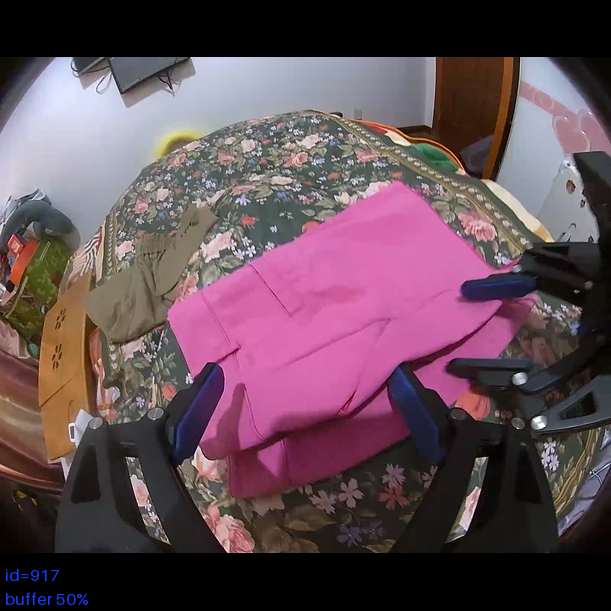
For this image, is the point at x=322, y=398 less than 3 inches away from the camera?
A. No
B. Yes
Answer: A.
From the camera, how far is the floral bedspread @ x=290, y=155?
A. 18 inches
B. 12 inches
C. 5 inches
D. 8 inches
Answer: A.
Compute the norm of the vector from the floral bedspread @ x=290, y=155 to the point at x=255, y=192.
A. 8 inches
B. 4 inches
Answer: A.
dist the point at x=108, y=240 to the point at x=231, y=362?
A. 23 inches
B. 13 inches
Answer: A.
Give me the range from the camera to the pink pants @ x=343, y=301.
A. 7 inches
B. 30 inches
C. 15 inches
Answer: A.
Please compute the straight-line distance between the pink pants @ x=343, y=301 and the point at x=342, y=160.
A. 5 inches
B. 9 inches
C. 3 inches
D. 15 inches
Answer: D.
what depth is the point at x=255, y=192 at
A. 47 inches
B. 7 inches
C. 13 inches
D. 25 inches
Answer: C.
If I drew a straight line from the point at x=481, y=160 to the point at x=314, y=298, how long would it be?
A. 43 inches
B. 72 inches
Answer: B.
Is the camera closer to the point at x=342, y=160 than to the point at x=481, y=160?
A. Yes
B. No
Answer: A.
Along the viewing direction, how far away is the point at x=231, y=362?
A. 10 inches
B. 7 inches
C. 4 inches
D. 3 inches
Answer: B.
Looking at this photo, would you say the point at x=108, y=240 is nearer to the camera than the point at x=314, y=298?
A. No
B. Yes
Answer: A.
